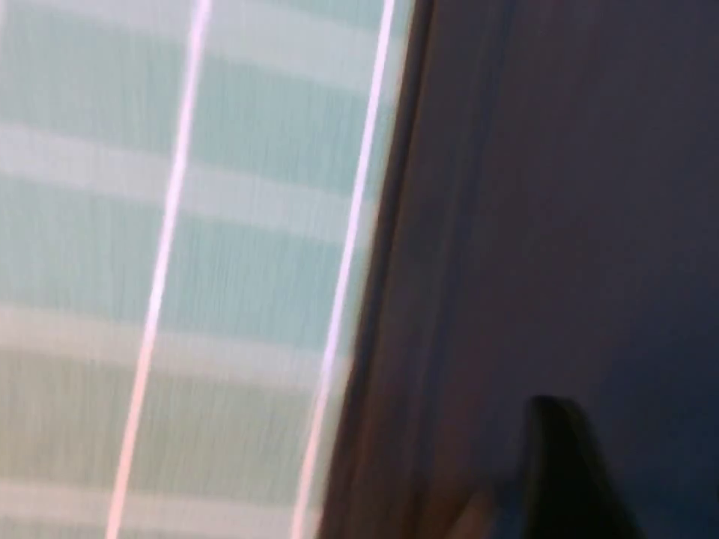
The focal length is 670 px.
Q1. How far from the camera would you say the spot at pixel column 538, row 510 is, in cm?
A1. Approximately 8.4 centimeters

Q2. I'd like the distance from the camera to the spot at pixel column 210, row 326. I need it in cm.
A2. Approximately 17.9 centimeters

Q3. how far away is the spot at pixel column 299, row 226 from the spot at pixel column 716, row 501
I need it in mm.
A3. Approximately 155 millimeters

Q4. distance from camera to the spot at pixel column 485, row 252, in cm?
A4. Approximately 18.9 centimeters

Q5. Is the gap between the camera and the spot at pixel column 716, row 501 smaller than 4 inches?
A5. No

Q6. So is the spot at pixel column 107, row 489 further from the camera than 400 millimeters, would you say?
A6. No

